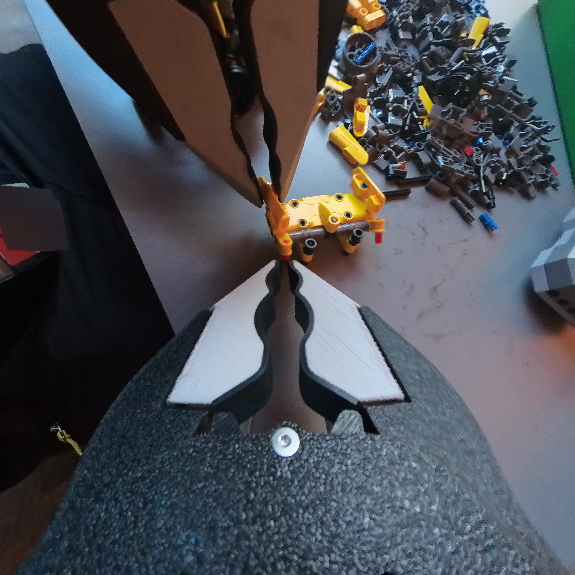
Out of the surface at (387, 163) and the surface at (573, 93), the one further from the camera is the surface at (573, 93).
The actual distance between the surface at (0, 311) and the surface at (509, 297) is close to 374 mm.
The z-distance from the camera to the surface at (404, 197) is 193 mm.
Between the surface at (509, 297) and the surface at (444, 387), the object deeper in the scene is the surface at (509, 297).
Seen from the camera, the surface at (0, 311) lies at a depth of 175 mm.
